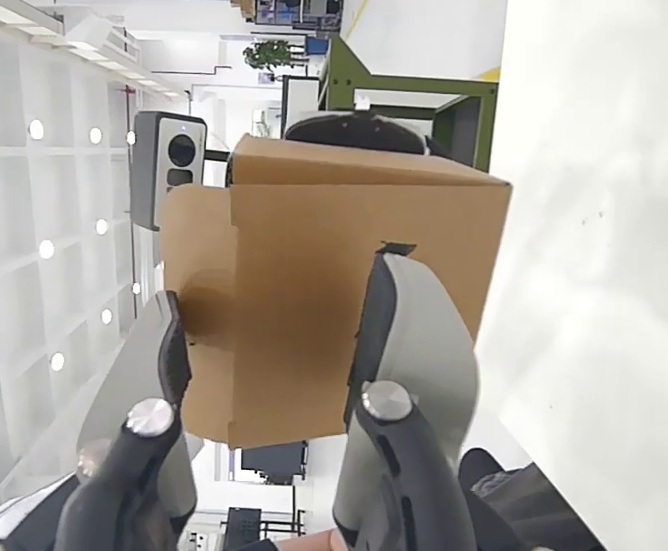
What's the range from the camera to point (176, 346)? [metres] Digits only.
0.106

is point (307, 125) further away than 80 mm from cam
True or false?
true

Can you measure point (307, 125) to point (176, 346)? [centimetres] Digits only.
11.3

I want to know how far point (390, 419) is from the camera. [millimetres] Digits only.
83

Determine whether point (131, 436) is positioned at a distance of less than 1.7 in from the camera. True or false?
false

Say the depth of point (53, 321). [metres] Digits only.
5.033

